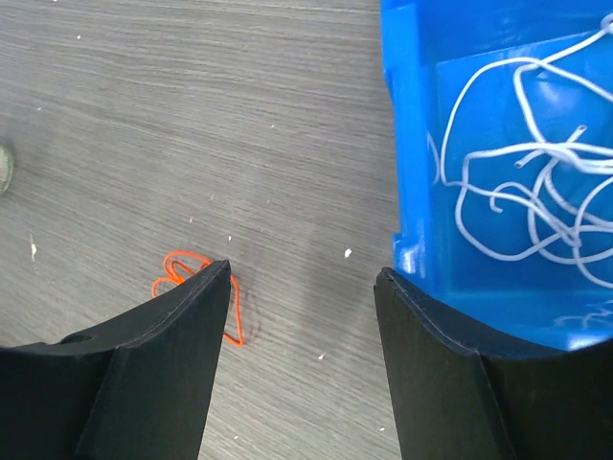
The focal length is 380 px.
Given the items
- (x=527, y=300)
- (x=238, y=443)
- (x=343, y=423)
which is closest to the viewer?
(x=527, y=300)

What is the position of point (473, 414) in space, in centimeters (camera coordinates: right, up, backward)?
(2.9, -3.2, -6.4)

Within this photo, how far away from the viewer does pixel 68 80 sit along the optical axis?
1.056 feet

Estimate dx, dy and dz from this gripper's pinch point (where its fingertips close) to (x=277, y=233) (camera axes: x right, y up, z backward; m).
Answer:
(-0.016, 0.016, -0.084)

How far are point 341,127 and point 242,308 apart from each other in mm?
127

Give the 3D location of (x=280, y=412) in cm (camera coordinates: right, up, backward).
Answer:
(-1.7, -10.9, -22.2)

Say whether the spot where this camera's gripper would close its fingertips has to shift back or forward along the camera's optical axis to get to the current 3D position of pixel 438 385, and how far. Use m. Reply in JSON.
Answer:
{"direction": "back", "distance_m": 0.069}

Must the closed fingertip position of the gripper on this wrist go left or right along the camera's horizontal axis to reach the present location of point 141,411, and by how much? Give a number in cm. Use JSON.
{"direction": "left", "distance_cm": 3.0}

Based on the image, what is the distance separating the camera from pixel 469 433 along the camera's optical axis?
0.068 meters

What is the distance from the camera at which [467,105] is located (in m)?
0.194

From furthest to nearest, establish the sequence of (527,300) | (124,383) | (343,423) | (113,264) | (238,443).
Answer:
1. (113,264)
2. (238,443)
3. (343,423)
4. (527,300)
5. (124,383)

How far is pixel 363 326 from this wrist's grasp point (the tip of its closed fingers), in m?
0.077

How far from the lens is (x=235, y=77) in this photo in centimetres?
25.7

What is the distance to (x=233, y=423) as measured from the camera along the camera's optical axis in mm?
233

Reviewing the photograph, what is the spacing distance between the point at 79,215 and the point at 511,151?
0.308 metres

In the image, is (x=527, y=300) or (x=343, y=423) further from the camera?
(x=343, y=423)

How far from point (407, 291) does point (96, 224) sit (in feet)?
0.879

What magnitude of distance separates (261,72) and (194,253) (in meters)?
0.130

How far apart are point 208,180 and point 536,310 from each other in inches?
8.06

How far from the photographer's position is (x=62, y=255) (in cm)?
30.4

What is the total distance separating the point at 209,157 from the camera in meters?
0.258

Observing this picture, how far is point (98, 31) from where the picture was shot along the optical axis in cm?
31.4

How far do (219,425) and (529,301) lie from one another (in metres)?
0.193

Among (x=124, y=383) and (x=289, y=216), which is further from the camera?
(x=289, y=216)

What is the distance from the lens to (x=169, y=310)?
0.313 feet

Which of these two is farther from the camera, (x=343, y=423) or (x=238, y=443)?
(x=238, y=443)

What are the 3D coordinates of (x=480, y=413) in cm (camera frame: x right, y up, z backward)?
(2.9, -3.1, -6.2)
